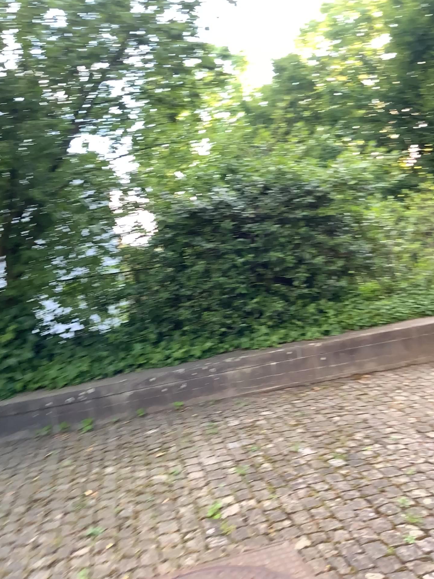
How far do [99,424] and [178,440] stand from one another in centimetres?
90

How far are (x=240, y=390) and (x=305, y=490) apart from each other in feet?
6.19

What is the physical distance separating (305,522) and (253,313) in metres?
2.67

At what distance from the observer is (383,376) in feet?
14.4

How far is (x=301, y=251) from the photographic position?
15.9ft

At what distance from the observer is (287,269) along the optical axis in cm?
484

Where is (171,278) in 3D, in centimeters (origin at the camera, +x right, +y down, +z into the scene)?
(-44, -10, 469)

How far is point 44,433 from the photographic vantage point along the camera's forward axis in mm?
4016

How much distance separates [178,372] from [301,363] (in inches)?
46.9

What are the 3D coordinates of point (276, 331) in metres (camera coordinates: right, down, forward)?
(0.61, 0.42, 4.94)

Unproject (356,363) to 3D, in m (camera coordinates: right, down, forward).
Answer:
(1.34, 0.71, 4.67)

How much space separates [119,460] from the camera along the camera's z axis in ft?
11.1

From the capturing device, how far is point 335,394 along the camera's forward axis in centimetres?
416

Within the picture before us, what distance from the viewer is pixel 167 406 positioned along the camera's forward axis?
436 cm

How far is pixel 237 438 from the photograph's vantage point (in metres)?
3.49

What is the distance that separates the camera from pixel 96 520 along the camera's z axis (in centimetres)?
262

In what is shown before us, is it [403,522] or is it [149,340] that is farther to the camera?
[149,340]

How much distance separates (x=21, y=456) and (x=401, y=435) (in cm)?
272

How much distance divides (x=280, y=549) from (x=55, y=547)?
44.1 inches
